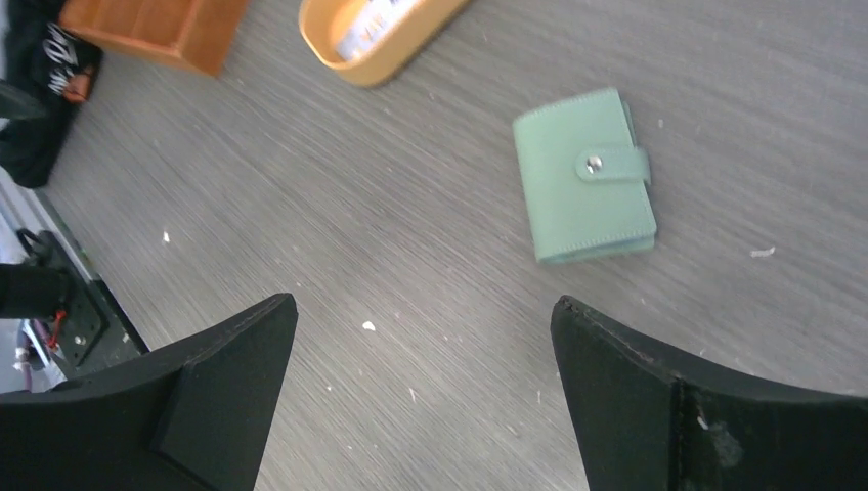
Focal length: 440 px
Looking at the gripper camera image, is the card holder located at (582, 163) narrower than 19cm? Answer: yes
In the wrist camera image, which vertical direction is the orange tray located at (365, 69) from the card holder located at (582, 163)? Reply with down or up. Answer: up
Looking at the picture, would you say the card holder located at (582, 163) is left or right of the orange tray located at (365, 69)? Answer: right
